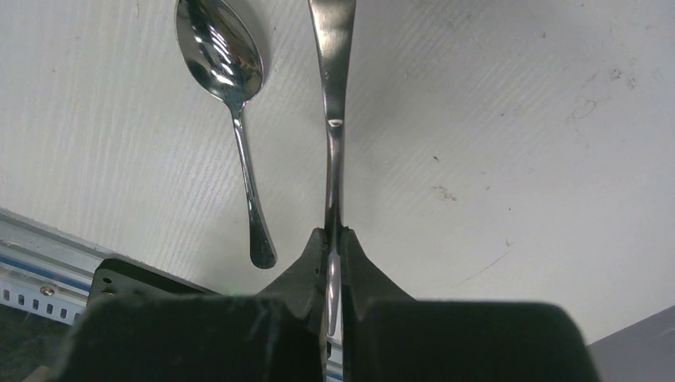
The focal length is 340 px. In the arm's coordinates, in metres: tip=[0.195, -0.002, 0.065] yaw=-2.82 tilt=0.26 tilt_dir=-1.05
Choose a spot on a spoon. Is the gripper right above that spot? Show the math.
Spoon: at (219, 48)
Spot straight below the gripper: (341, 170)
Offset right in the picture ~ -0.049 m
Offset up in the picture ~ 0.068 m
Picture right, in the arm's axes = (cos(yaw), sin(yaw)) = (cos(-2.82), sin(-2.82)) = (-0.949, -0.316)
Picture up, in the arm's axes = (-sin(yaw), cos(yaw)) = (0.316, -0.949)
Move = offset right * picture right + offset up * picture up = -0.049 * (-0.949, -0.316) + 0.068 * (0.316, -0.949) = (0.068, -0.049) m
Goal = tip + move = (0.195, -0.002) + (0.068, -0.049) = (0.263, -0.051) m
Distance to move = sqrt(0.068**2 + (-0.049)**2) = 0.084 m
Lined up (within 0.02 m)? 0.084 >= 0.02, so no
